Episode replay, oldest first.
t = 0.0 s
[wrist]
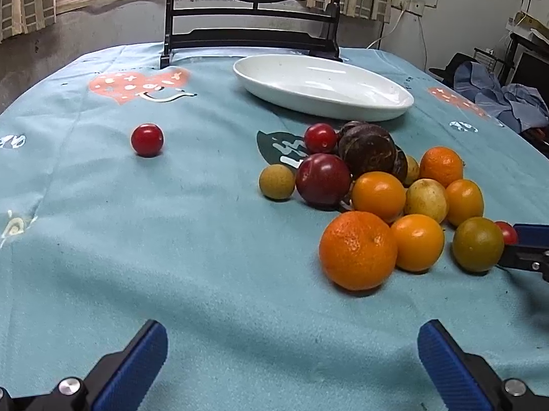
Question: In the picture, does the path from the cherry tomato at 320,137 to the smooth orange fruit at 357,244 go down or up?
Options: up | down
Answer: down

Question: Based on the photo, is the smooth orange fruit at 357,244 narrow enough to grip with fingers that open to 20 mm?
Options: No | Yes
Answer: No

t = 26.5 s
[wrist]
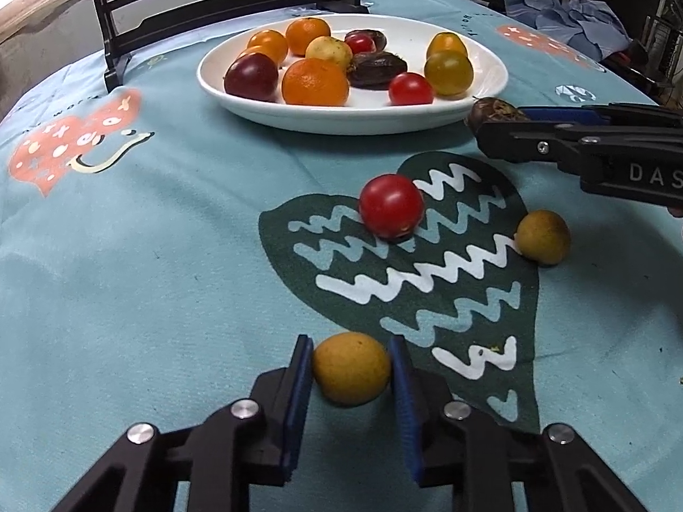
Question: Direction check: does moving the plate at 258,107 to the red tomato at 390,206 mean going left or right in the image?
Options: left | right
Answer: right

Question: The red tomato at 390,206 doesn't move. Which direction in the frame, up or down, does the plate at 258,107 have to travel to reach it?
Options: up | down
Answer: down

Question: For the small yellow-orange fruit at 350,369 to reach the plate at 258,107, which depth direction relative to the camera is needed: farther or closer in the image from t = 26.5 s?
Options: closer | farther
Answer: farther

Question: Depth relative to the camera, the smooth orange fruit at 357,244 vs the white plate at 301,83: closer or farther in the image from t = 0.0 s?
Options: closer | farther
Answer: closer

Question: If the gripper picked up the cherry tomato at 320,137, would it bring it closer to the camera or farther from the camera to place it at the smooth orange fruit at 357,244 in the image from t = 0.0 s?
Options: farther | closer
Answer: closer

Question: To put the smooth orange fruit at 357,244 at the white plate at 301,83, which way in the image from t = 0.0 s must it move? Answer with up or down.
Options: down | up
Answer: up

